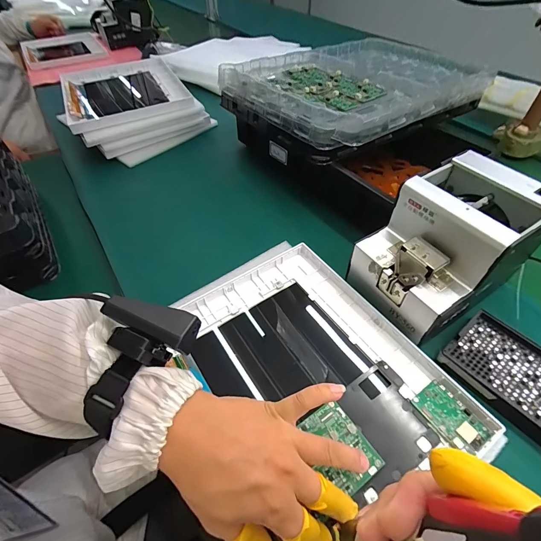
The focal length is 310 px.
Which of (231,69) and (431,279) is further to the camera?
(231,69)

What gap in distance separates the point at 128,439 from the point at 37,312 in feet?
0.395

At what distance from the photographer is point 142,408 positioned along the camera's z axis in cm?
20.9

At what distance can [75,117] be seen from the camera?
0.754 metres

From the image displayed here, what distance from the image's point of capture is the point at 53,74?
1280mm

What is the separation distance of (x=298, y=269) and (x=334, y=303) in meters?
0.076

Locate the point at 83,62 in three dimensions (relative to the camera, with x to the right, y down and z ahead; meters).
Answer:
(-0.762, -0.850, 1.273)

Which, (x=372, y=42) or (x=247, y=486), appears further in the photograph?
(x=372, y=42)

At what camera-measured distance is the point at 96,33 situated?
7.108ft

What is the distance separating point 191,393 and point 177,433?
27mm

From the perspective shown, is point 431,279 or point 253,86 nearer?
point 431,279

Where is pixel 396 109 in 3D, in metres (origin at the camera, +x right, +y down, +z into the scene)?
(0.181, -0.231, 0.447)

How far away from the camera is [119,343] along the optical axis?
22.9cm

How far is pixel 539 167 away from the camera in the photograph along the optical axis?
65.6 centimetres

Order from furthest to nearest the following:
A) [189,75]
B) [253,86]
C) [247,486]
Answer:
[189,75], [253,86], [247,486]

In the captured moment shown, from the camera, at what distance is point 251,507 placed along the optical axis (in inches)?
8.08

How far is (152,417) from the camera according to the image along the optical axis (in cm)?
20.7

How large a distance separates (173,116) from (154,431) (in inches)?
29.52

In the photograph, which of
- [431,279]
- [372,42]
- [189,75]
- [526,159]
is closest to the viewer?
[431,279]

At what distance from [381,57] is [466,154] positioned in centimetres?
50.9

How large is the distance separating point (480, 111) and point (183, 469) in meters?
0.857

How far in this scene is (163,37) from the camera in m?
1.677

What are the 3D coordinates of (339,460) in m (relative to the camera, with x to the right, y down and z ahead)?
(0.053, 0.145, 0.238)
